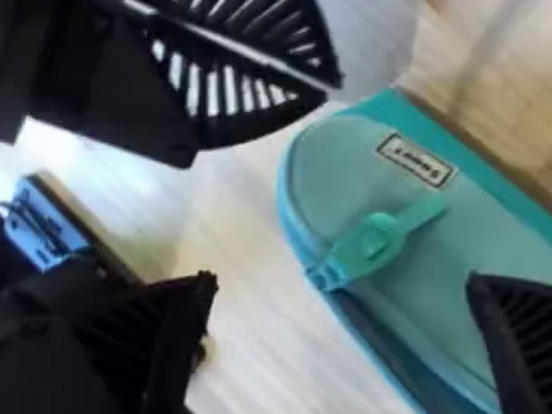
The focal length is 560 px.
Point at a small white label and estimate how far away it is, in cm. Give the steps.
Location: (417, 161)
Opposite edges: (384, 143), (448, 180)
Size in the image = √((448 − 384)² + (180 − 143)²) = 74 px
Real size ≈ 3.3 cm
Depth = focal length × real size / size in the image = 560 × 3.3 / 74 = 25.0 cm
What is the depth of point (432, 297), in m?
0.215
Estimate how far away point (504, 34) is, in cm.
24.9
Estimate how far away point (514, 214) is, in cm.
24.1
